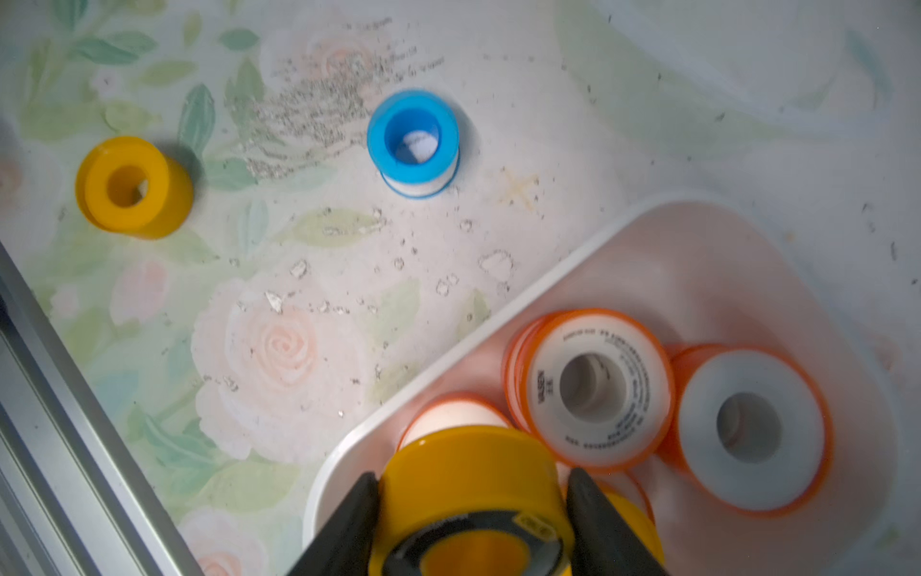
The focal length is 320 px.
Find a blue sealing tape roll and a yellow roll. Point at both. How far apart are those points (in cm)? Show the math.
Blue sealing tape roll: pixel (414, 123), depth ~ 20.9 cm
Yellow roll: pixel (126, 161), depth ~ 19.9 cm
Difference in the image plane ~ 17.8 cm
Depth difference = 20.9 - 19.9 = 1.0 cm
Straight-line distance = sqrt(difference in the image plane**2 + depth difference**2) = sqrt(17.8**2 + 1.0**2) = 17.8 cm
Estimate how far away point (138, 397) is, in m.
0.20
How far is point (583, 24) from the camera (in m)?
0.22
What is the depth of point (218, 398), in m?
0.20
